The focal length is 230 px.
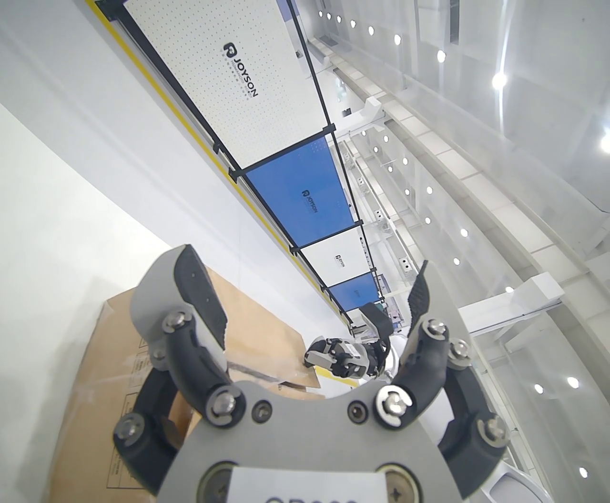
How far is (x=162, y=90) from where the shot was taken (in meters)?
1.734

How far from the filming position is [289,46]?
1712mm

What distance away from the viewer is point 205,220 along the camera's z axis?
5.661 feet

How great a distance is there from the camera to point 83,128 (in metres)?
1.010

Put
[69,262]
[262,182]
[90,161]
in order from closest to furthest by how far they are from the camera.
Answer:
[69,262] → [90,161] → [262,182]

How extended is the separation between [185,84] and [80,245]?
2.133 metres

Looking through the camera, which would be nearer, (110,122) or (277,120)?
(110,122)

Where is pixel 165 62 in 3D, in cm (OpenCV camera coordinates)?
(-112.8, -146.2, 165.0)

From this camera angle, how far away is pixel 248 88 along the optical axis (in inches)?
74.07

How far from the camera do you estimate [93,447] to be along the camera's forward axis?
0.624 ft

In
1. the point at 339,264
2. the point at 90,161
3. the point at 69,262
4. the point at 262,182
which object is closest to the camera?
the point at 69,262

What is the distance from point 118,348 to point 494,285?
389.19 inches

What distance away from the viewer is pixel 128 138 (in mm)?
1261

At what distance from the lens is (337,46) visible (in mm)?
9573

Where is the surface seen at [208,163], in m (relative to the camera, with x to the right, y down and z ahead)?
(-0.953, -0.821, 2.081)

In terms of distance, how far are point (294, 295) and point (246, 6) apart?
2841 millimetres

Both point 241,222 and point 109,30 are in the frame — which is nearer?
point 109,30

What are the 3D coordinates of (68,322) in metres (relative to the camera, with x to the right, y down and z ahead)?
(-0.293, 0.085, 0.255)

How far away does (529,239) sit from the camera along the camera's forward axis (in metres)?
6.851

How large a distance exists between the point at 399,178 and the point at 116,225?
1118.4 cm

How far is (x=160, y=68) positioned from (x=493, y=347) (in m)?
10.395

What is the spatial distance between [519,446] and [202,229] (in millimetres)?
9950

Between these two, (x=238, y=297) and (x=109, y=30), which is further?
(x=109, y=30)
